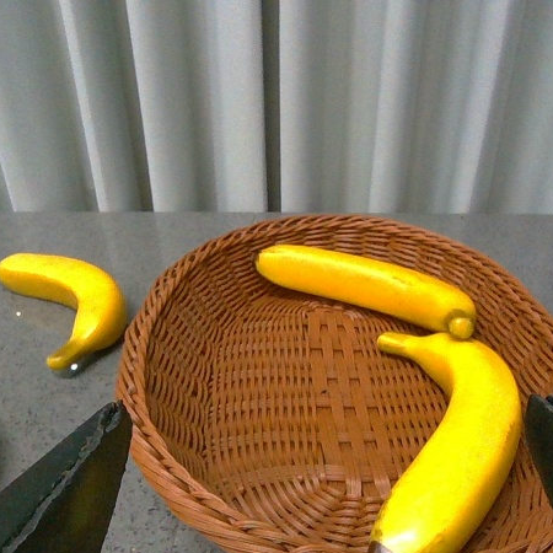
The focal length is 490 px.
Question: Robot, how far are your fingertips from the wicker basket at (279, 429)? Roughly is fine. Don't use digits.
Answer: Two hundred millimetres

